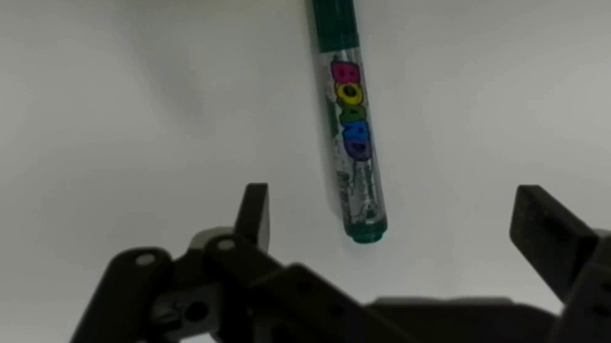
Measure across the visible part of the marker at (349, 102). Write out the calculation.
Real size ≈ 1.7 cm
Opposite edges: (327, 106), (368, 99)
Size in the image = √((368 - 327)² + (106 - 99)²) = 42 px
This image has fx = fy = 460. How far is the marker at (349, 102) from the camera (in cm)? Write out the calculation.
Distance = focal length · real size / size in the image = 460 · 1.7 / 42 = 18.6 cm
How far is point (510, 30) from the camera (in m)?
0.200
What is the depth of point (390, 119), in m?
0.205
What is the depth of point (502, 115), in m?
0.209
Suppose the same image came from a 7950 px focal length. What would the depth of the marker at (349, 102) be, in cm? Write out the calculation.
Distance = focal length · real size / size in the image = 7950 · 1.7 / 42 = 321.8 cm
